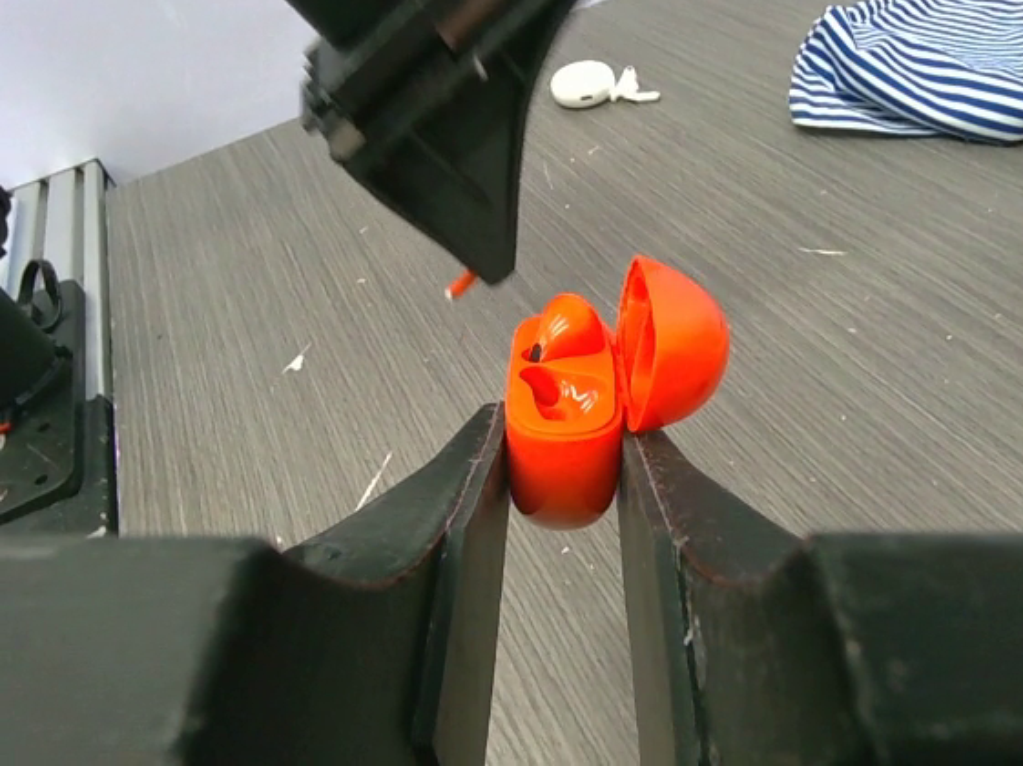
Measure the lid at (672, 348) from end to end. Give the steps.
True size ≈ 2.9 cm
Opposite edges: (672, 269), (672, 424)
Size in the image = 424 − 269 = 155 px
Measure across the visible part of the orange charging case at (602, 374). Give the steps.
True size ≈ 4.7 cm
Opposite edges: (510, 475), (690, 279)
Size in the image = √((690 − 510)² + (475 − 279)²) = 266 px
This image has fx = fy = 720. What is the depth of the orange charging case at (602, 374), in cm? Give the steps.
Depth = focal length × true size ÷ size in the image = 720 × 4.7 ÷ 266 = 12.7 cm
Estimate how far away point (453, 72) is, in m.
0.22
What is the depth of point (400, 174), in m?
0.24
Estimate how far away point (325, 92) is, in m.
0.21
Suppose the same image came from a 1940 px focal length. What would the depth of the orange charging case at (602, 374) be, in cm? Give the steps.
Depth = focal length × true size ÷ size in the image = 1940 × 4.7 ÷ 266 = 34.3 cm
